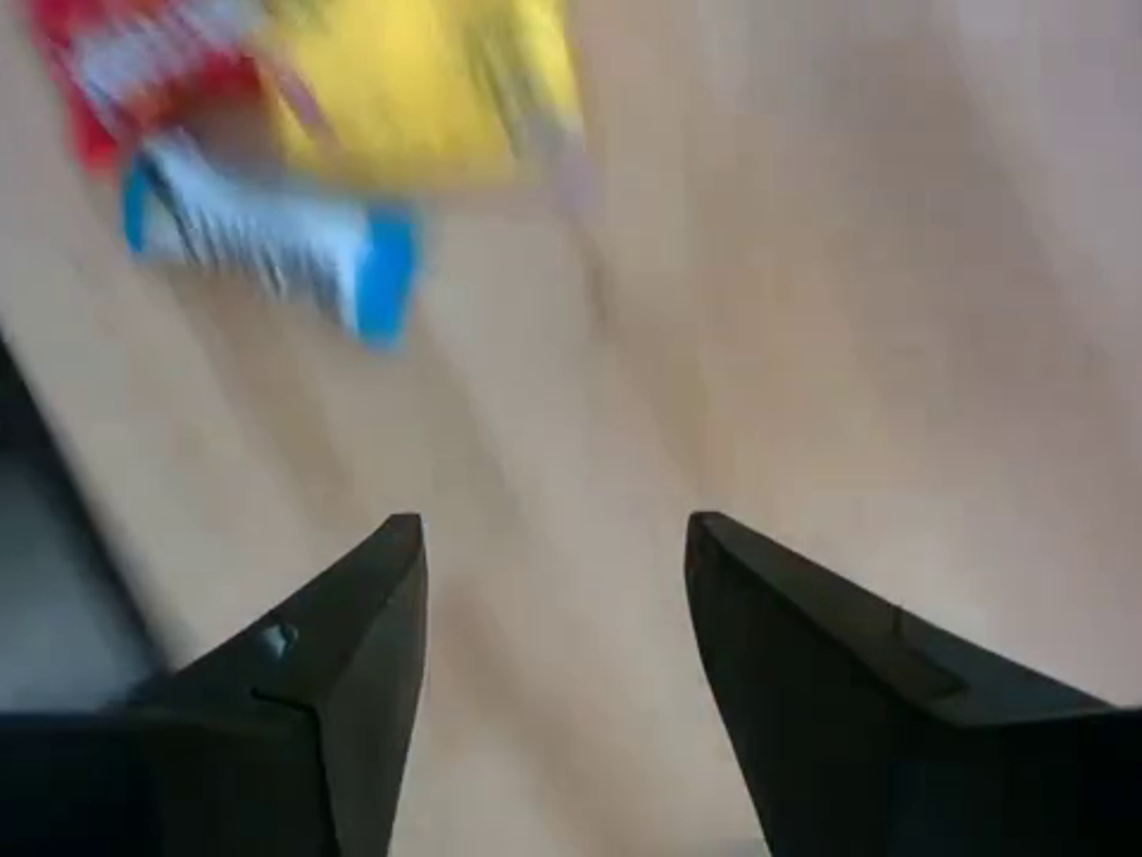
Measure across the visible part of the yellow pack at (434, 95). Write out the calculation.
Actual span ~ 7.3 cm
Edges: (272, 95), (576, 95)
Span in the image = 576 - 272 = 304 px
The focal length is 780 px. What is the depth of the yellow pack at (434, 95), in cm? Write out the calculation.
Depth = focal length * actual span / span in the image = 780 * 7.3 / 304 = 18.7 cm
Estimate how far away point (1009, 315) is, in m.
0.164
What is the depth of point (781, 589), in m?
0.081
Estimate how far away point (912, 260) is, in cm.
16.8
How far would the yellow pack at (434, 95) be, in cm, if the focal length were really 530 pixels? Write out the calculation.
Depth = focal length * actual span / span in the image = 530 * 7.3 / 304 = 12.7 cm
